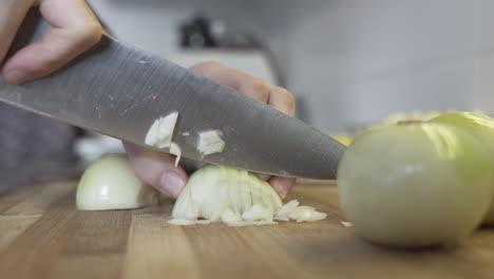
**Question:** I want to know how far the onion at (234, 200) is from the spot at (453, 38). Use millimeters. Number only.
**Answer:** 325

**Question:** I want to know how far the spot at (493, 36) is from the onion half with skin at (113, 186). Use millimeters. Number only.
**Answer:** 332

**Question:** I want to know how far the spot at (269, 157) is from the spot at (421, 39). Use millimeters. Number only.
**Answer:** 324

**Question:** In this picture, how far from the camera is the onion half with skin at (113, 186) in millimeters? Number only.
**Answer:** 515

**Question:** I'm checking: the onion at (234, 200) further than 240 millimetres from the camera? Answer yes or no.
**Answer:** yes

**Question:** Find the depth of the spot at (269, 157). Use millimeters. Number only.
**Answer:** 500

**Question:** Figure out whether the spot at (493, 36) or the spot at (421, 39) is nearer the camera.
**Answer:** spot at (493, 36)

